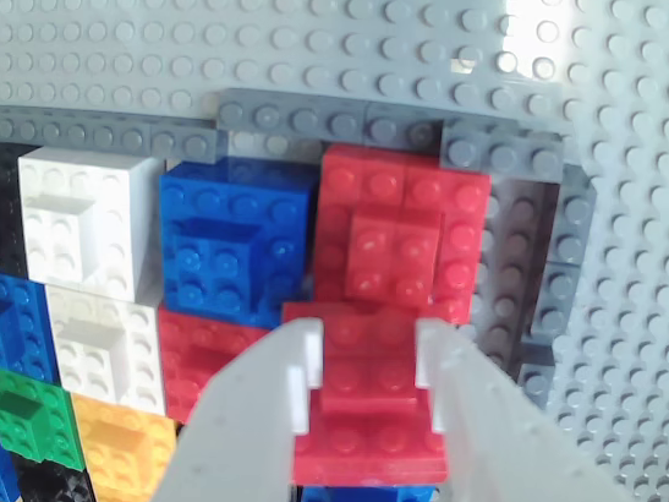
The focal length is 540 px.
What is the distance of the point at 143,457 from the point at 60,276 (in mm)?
61

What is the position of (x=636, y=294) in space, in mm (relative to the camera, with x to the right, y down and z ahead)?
(82, 13, 132)

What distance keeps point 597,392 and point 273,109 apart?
4.76 inches

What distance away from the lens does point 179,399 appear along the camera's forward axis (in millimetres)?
141

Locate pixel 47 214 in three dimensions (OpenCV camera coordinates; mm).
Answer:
(-71, -8, 122)

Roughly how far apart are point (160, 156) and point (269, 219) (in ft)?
0.117

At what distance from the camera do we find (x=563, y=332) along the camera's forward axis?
0.120 metres

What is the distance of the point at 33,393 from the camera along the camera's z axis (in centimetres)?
15.3

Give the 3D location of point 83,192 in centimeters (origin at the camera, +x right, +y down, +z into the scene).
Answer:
(-6.4, -1.4, 12.7)

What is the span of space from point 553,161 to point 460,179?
0.068 ft

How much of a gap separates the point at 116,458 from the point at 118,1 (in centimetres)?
12.9

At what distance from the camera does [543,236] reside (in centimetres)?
12.0

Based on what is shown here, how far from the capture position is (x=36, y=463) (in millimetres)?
168

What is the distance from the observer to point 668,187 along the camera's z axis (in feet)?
0.399

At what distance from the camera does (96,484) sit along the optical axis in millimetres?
160

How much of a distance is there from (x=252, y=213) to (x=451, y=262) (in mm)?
46

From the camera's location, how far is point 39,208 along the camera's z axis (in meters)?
0.122

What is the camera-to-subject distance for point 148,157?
0.133 metres
